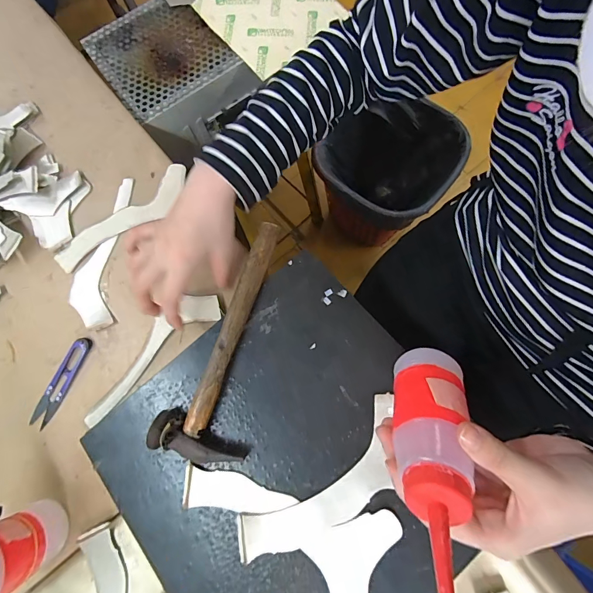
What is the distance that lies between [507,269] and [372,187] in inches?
28.68

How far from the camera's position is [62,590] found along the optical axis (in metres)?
0.365

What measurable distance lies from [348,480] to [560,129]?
0.337 m

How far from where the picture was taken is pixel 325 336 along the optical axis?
373 millimetres

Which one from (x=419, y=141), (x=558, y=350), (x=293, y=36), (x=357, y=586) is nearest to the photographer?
(x=357, y=586)

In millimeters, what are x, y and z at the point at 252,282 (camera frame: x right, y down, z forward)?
(-47, -18, 368)

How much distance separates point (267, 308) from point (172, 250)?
0.115m

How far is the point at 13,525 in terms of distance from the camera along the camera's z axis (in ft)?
1.073

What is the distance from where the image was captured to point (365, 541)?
13.32 inches

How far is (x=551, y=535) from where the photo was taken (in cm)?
23.6

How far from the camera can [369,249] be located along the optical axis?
1.096m

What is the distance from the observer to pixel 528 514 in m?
0.232

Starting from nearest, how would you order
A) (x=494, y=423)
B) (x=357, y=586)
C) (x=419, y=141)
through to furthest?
(x=357, y=586), (x=494, y=423), (x=419, y=141)

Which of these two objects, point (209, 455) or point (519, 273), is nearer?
point (209, 455)

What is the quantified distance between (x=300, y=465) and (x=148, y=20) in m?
0.664

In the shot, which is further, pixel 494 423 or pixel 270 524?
pixel 494 423

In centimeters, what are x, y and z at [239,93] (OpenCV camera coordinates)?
(-9.4, -33.2, 53.2)

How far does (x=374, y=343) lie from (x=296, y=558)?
196 mm

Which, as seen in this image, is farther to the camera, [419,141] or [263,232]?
[419,141]

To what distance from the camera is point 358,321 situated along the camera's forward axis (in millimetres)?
371

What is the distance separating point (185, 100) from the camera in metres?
0.482

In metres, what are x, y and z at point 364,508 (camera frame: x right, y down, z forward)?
(0.058, 0.182, 0.344)

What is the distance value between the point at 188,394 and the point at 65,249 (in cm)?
24.0
